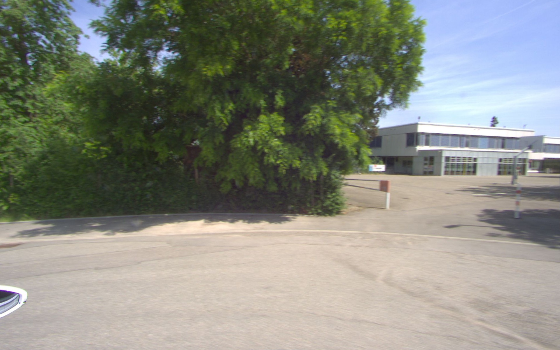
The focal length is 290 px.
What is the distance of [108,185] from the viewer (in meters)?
9.53

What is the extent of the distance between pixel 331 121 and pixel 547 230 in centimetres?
609

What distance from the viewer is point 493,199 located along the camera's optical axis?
13.7 meters

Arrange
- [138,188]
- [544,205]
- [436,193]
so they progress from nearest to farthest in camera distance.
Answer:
1. [138,188]
2. [544,205]
3. [436,193]

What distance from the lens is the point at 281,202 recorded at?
967 cm

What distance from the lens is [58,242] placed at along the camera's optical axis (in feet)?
21.3

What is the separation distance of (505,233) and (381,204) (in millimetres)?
4856

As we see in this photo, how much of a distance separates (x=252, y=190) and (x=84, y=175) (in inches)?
216

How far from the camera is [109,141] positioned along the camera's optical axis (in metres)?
9.91

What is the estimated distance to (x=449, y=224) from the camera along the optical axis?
8209 mm

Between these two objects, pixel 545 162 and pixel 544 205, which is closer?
pixel 544 205

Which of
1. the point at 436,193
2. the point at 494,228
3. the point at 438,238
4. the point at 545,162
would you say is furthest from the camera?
the point at 545,162

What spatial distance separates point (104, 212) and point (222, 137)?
15.9 feet

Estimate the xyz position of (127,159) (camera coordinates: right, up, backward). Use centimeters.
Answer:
(-501, 64, -935)

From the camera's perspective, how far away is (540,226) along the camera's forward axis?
25.3 feet

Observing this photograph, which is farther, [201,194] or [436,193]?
[436,193]

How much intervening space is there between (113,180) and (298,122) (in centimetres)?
637

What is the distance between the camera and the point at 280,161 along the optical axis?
26.7 feet

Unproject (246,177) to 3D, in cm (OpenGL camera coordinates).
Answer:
(-117, 9, -1008)

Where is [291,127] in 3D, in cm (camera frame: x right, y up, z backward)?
(32, 150, -852)

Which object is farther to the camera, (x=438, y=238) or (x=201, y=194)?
(x=201, y=194)

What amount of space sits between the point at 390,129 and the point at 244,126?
1885 inches

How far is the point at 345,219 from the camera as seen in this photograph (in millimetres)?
9105
